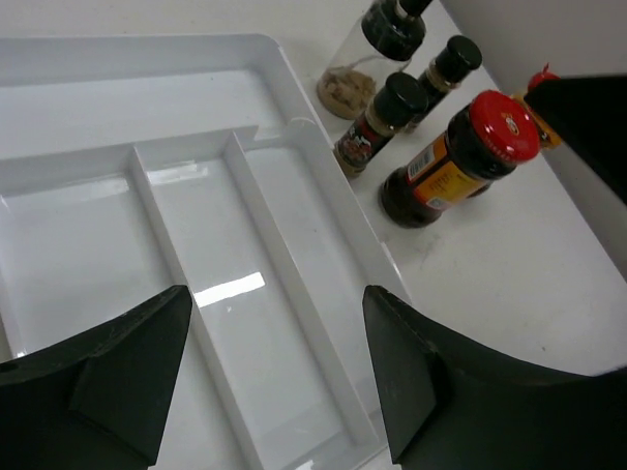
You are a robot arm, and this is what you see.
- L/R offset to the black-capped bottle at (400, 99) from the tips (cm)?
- 9.4 cm to the right
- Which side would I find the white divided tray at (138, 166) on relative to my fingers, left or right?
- left
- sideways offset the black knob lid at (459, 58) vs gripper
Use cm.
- 17.0 cm to the right
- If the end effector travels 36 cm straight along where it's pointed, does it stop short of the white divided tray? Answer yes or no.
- no
